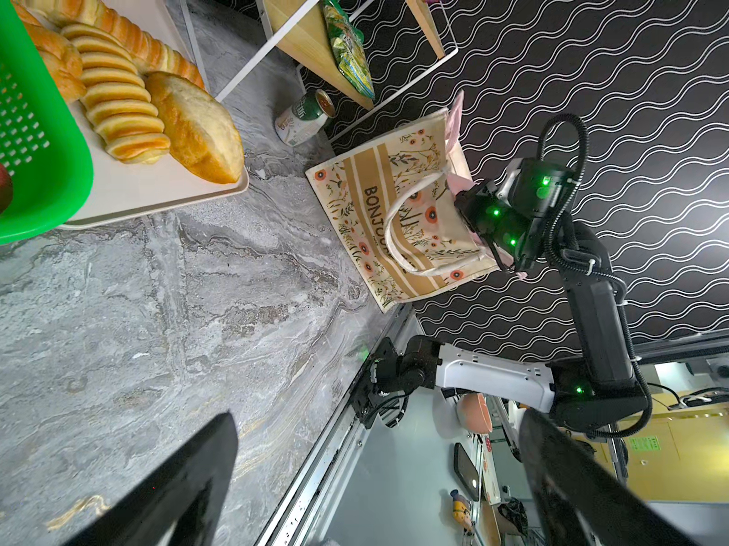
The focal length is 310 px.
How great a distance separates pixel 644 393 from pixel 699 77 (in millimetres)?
528

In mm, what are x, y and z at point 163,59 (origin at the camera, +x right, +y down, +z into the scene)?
(-270, -270, 411)

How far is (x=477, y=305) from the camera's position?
828mm

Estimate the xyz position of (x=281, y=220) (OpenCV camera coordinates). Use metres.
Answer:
(-0.149, -0.090, 0.557)

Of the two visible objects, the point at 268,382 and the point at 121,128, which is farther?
the point at 268,382

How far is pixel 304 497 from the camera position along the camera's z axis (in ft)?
1.458

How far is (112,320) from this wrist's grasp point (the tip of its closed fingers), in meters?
0.340

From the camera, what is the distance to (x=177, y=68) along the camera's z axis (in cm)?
42.6

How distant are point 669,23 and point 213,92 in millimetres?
804

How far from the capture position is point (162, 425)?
0.334 m

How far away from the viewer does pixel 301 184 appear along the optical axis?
0.638 metres

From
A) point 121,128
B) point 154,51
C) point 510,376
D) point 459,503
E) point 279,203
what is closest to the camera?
point 121,128

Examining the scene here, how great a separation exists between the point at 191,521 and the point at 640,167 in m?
0.816

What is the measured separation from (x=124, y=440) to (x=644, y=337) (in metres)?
0.955

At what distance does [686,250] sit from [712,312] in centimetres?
14.7

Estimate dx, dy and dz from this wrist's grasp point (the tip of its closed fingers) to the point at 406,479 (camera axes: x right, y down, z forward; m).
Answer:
(0.084, 0.348, 0.549)

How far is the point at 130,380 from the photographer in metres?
0.321

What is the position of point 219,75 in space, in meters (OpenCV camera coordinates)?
(-0.252, -0.324, 0.532)

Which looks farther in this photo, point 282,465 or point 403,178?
point 403,178

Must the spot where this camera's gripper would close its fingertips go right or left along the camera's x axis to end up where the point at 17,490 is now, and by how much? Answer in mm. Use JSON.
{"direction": "left", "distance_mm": 261}

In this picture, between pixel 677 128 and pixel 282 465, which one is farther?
pixel 677 128

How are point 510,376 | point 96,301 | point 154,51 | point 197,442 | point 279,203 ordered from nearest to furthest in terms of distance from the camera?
point 197,442, point 96,301, point 154,51, point 510,376, point 279,203

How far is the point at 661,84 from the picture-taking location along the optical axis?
51.8cm

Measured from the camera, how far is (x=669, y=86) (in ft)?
1.687

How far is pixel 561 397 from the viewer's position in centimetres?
49.6

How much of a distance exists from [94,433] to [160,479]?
30.5cm

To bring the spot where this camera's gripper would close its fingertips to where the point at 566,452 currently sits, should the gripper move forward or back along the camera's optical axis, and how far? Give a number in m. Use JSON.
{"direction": "back", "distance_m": 0.023}
